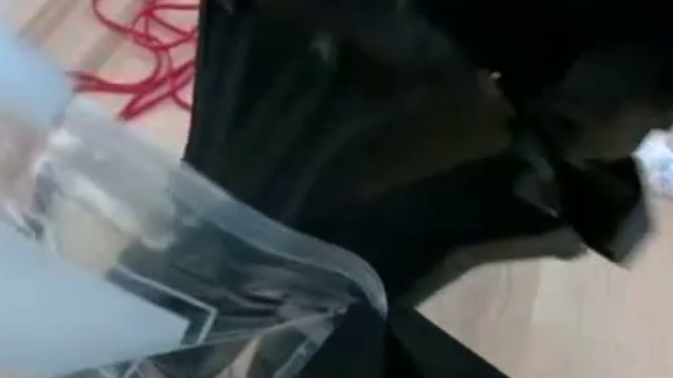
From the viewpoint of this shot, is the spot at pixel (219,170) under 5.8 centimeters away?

No.

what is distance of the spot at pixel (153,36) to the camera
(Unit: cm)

34.5

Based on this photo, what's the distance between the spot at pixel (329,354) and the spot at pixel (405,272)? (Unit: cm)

5.3

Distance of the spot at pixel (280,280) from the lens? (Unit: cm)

10.8

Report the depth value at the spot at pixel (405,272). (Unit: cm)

13.1

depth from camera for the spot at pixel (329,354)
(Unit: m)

0.081

